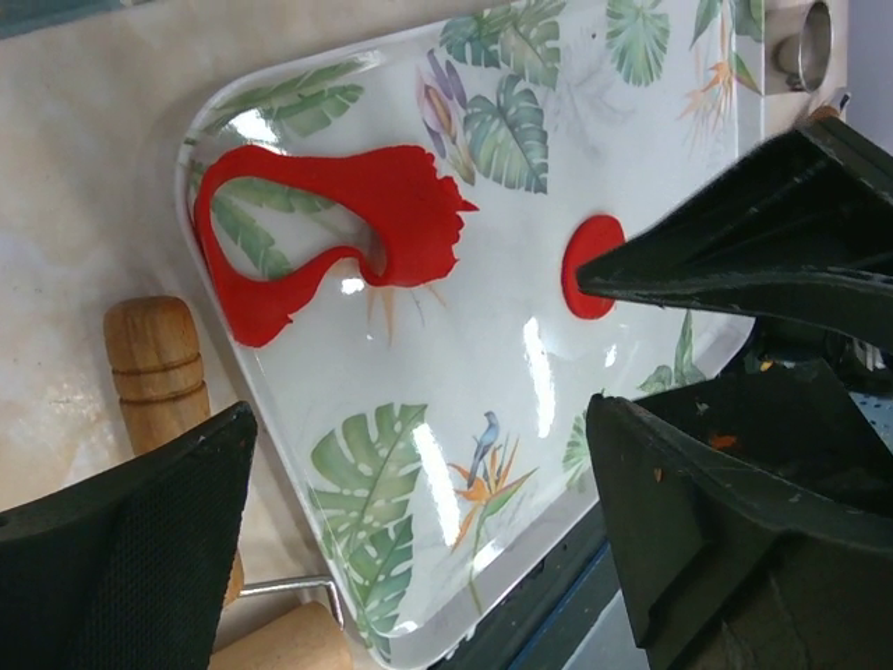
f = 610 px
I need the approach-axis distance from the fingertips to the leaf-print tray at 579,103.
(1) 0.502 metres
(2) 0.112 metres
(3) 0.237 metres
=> 3
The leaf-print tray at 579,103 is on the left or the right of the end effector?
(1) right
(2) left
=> 1
